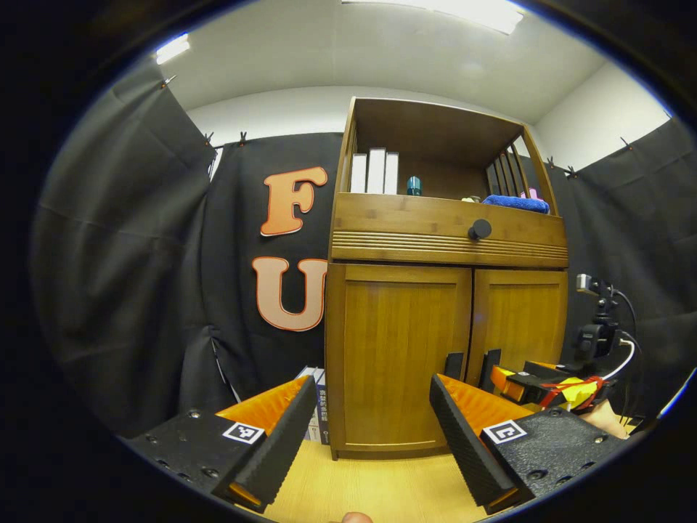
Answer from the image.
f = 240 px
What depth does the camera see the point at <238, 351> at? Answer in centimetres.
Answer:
About 84.6 centimetres.
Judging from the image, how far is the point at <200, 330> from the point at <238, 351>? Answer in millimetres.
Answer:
The distance is about 195 millimetres.
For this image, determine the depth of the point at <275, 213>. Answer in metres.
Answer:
Around 0.898 metres.
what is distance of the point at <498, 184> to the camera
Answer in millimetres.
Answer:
Maybe 727 millimetres.
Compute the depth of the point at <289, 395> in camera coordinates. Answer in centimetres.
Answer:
11.3 centimetres, roughly.
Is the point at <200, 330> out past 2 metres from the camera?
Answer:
No
